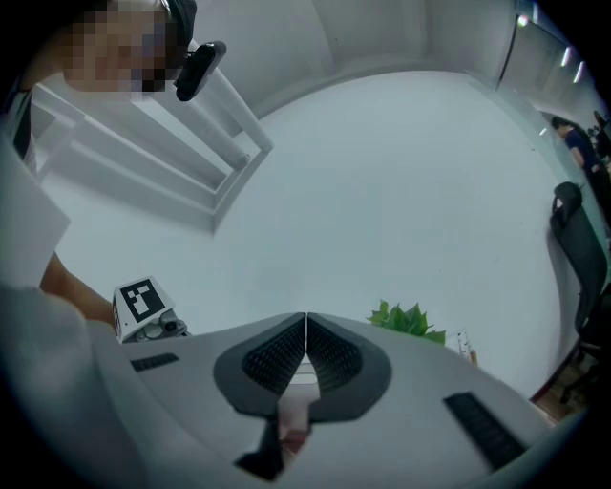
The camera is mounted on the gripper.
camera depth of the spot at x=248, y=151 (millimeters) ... 892
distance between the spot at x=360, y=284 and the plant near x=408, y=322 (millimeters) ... 189
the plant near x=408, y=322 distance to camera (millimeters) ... 305
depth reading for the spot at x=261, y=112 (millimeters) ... 1055
